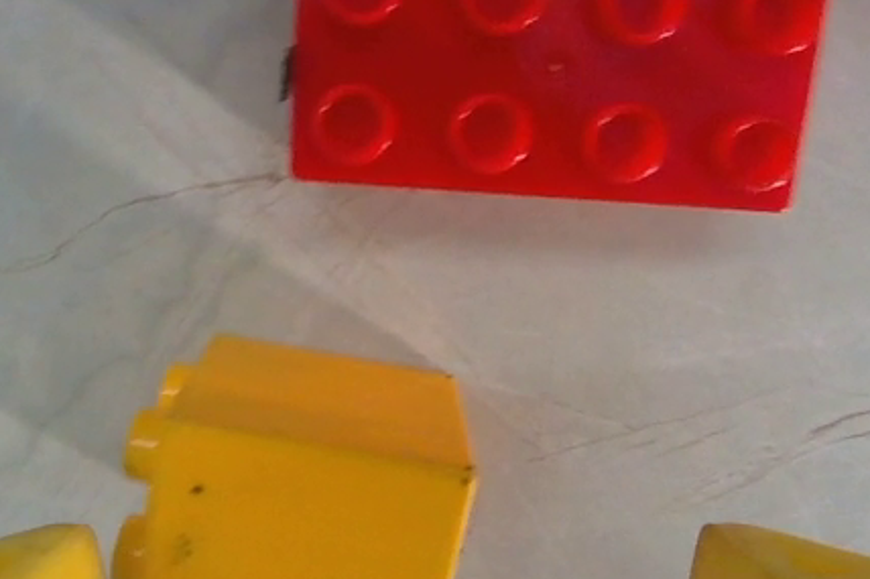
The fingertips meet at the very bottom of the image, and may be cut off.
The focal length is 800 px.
What move in the plane perpendicular to the gripper's axis makes the tool tip face the small yellow plastic brick seen at (x=297, y=510) head-on (centimetres)?
Left 1.2 centimetres, then up 0.2 centimetres
The small yellow plastic brick seen at (x=297, y=510) — how far ahead of the fingertips along the approach axis (centimetres)?
0.7 centimetres
